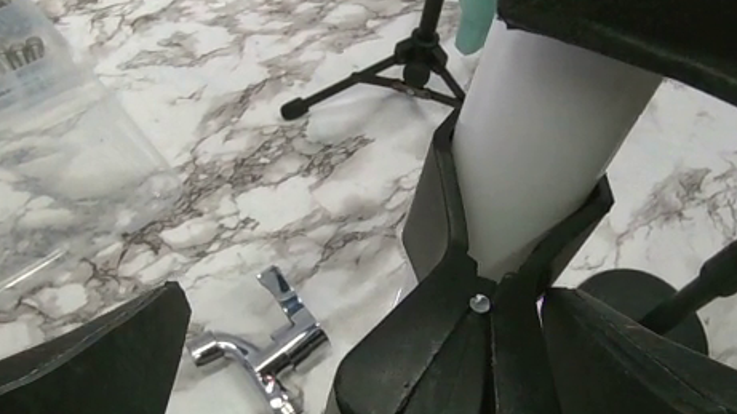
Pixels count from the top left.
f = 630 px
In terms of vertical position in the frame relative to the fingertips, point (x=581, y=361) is further down.
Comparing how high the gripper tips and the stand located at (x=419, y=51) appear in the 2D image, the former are lower.
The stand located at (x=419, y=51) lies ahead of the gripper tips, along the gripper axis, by 340mm.
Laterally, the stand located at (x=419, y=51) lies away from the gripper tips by 27mm right.
